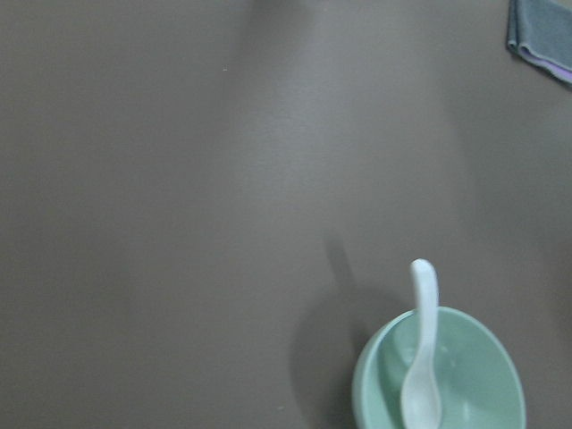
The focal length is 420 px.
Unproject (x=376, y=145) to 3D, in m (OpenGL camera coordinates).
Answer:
(0.090, 0.071, -0.413)

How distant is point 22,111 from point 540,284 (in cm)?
49.7

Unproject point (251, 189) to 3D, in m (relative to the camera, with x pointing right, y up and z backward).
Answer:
(-0.030, 0.024, -0.358)

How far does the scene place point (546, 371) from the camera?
15.45 inches

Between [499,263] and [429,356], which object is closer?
[429,356]

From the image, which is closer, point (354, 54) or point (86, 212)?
point (86, 212)

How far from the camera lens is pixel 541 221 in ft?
1.47

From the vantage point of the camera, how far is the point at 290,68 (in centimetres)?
41.0

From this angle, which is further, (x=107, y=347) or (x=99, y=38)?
(x=99, y=38)

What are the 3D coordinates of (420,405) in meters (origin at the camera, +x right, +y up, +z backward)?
(0.105, -0.148, -0.326)

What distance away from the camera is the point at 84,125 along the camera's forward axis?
332 mm

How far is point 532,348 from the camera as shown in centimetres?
39.6

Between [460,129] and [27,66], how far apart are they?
0.42m

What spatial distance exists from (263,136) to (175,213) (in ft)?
0.35

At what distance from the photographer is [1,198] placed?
0.980 feet

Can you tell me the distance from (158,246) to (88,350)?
0.284 feet

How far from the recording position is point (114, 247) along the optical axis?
0.31m

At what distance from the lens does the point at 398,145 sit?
42.1 centimetres

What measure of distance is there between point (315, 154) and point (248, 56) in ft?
0.38

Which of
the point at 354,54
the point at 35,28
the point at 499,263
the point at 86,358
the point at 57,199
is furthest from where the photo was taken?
the point at 354,54

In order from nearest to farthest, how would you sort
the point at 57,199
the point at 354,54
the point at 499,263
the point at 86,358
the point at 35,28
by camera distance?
1. the point at 86,358
2. the point at 57,199
3. the point at 35,28
4. the point at 499,263
5. the point at 354,54

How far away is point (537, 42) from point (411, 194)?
0.31 metres

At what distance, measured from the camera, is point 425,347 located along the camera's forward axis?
31.3 cm
